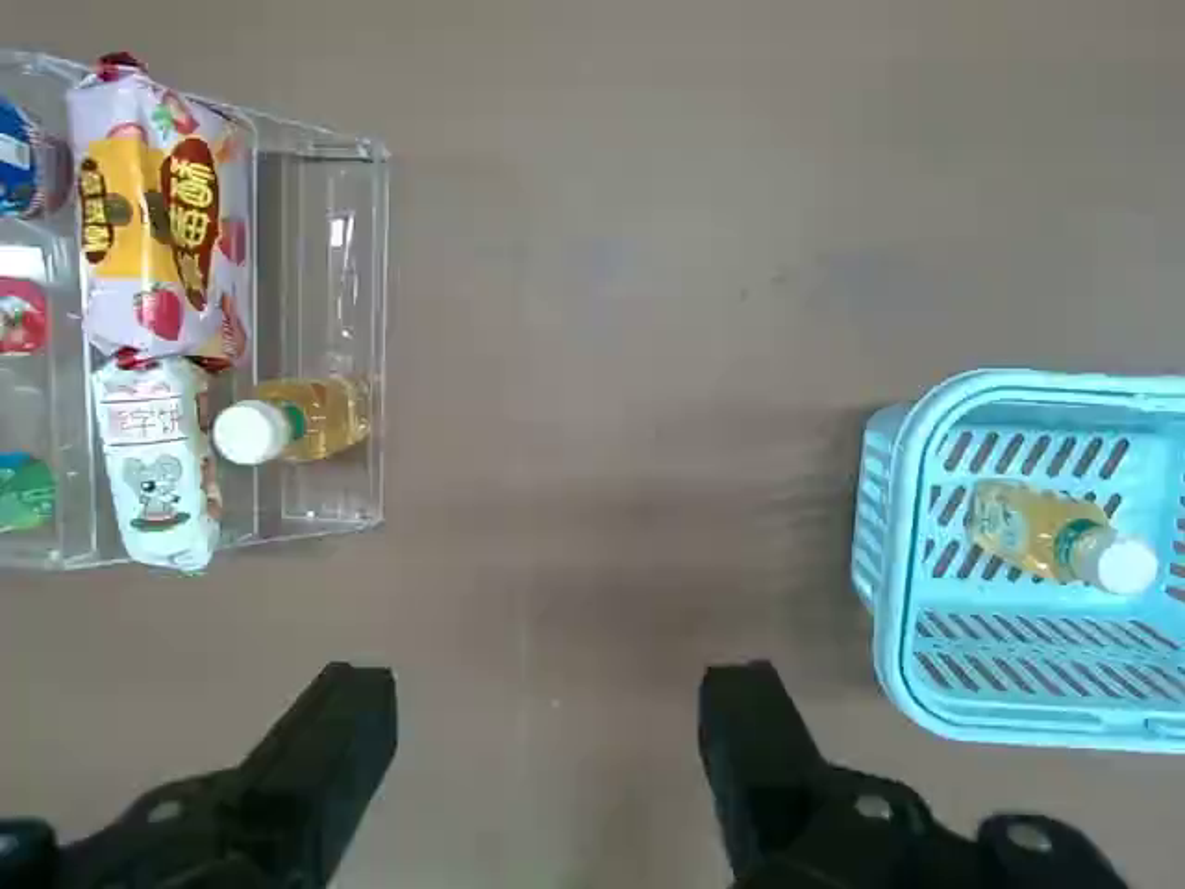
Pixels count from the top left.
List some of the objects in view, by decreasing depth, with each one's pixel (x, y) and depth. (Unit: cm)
clear plastic tray: [321, 197]; 58.9 cm
blue plastic basket: [969, 647]; 53.8 cm
yellow juice bottle: [315, 419]; 51.4 cm
yellow juice bottle: [1047, 534]; 50.3 cm
green can: [26, 482]; 45.2 cm
white snack package: [152, 417]; 44.9 cm
white snack package: [165, 199]; 44.0 cm
red can: [23, 306]; 43.7 cm

